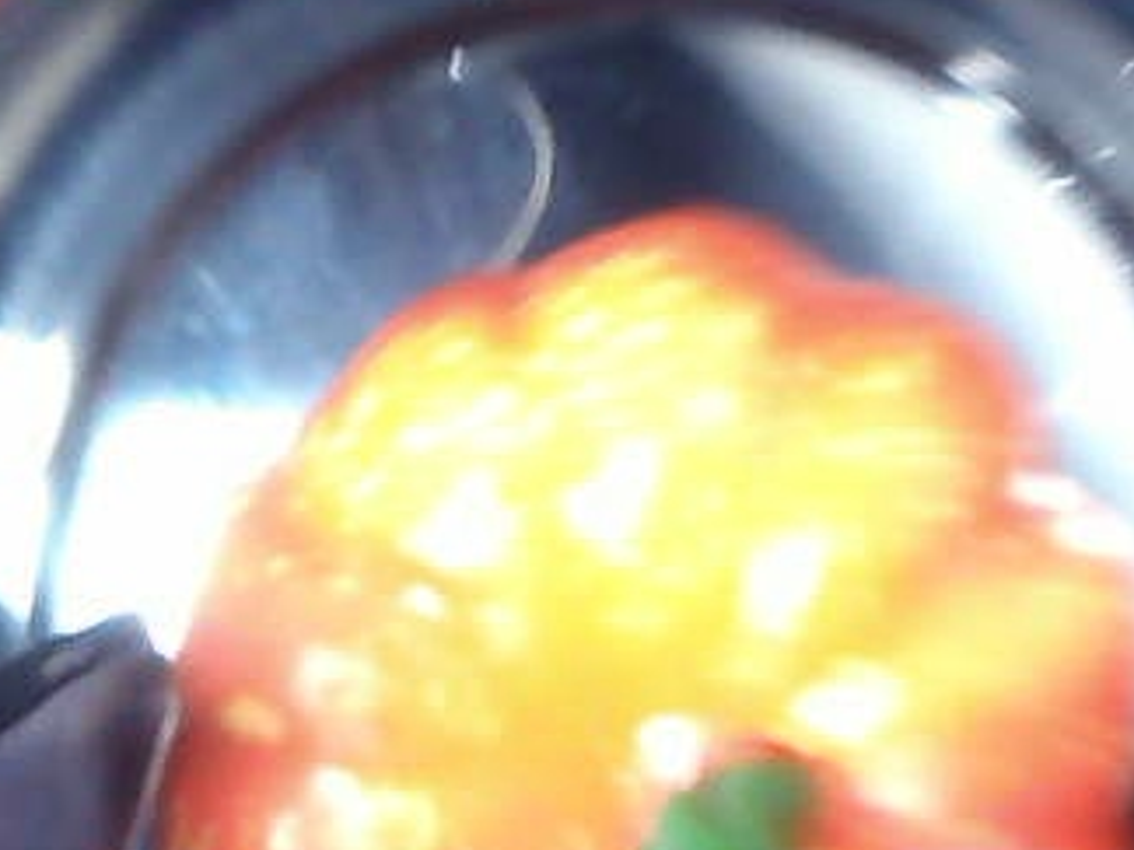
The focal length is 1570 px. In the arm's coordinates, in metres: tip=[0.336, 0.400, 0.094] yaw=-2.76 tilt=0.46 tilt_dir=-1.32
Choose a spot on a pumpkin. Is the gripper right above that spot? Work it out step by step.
Pumpkin: pixel (663, 655)
Going straight down, the gripper lands at: (723, 642)
Error right in the picture ~ -0.006 m
Error up in the picture ~ 0.002 m
Picture right, in the arm's axes = (cos(yaw), sin(yaw)) = (cos(-2.76), sin(-2.76)) = (-0.928, -0.372)
Picture up, in the arm's axes = (-sin(yaw), cos(yaw)) = (0.372, -0.928)
Move = error right * picture right + error up * picture up = -0.006 * (-0.928, -0.372) + 0.002 * (0.372, -0.928) = (0.006, 0.000) m
New position = tip + move = (0.336, 0.400) + (0.006, 0.000) = (0.342, 0.400) m
Distance to move = sqrt(0.006**2 + 0.000**2) = 0.006 m
Lined up (within 0.02 m)? 0.006 < 0.02, so yes
